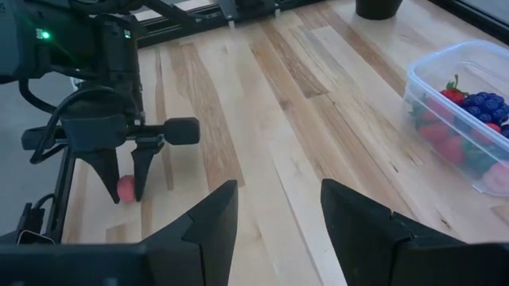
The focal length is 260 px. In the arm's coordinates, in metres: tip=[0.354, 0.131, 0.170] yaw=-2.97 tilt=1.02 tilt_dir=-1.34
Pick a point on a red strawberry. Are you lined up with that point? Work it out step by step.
Red strawberry: at (435, 131)
Where the gripper would land if lowered vertically: (284, 276)
Offset right in the picture ≈ 0.189 m
Offset up in the picture ≈ 0.146 m
Picture right, in the arm's axes = (cos(yaw), sin(yaw)) = (cos(-2.97), sin(-2.97)) = (-0.985, -0.171)
Picture up, in the arm's axes = (-sin(yaw), cos(yaw)) = (0.171, -0.985)
Move = offset right × picture right + offset up × picture up = 0.189 × (-0.985, -0.171) + 0.146 × (0.171, -0.985) = (-0.161, -0.176) m
Target = tip + move = (0.354, 0.131) + (-0.161, -0.176) = (0.193, -0.045) m
Length of the move = √((-0.161)² + (-0.176)²) = 0.239 m
Lined up (within 0.02 m)? 0.239 ≥ 0.02, so no
